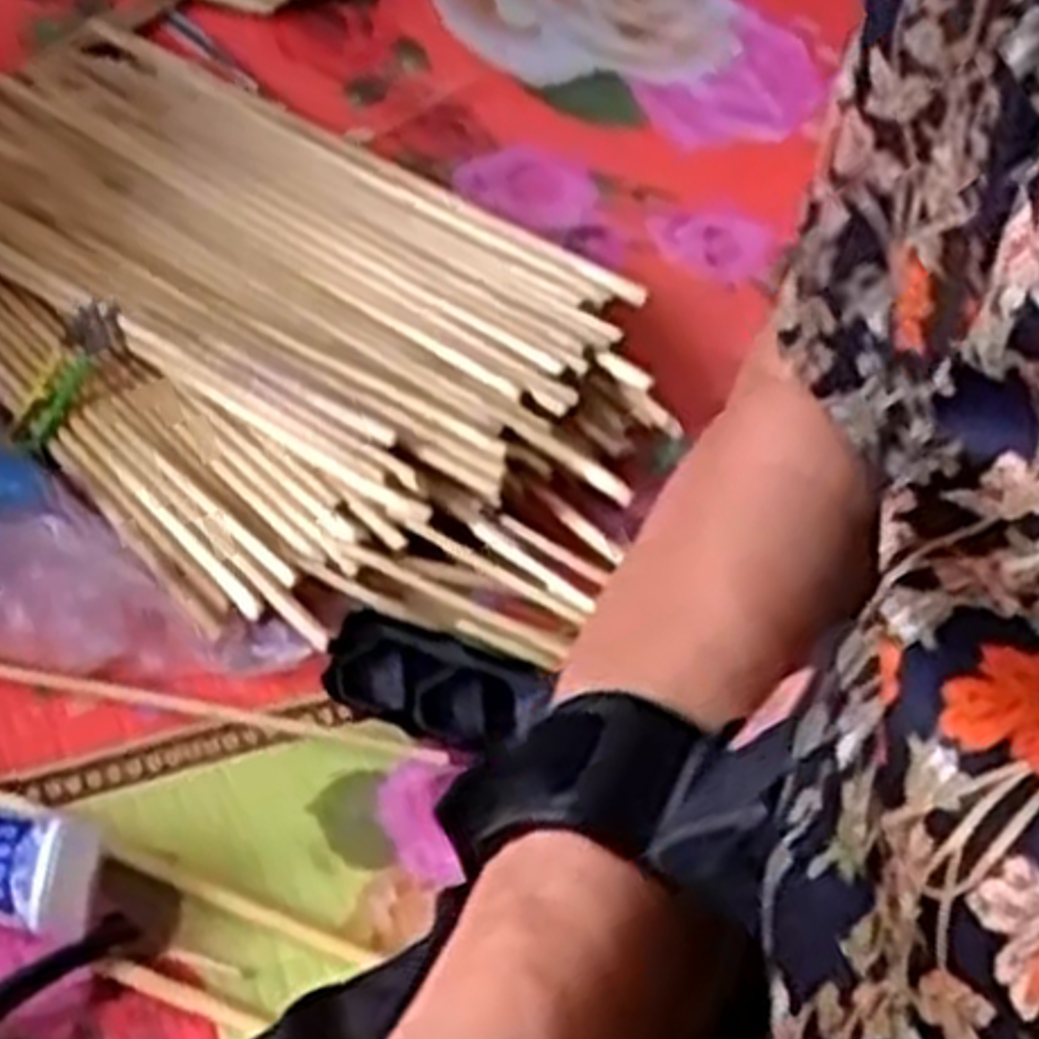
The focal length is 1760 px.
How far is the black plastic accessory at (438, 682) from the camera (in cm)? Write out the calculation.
Endpoints: (331, 639), (542, 711)
Physical size: about 11.1 cm
Size in pixels = sqrt((542 - 331)^2 + (711 - 639)^2) = 223 px
Depth = focal length * physical size / size in pixels = 1760 * 11.1 / 223 = 87.6 cm
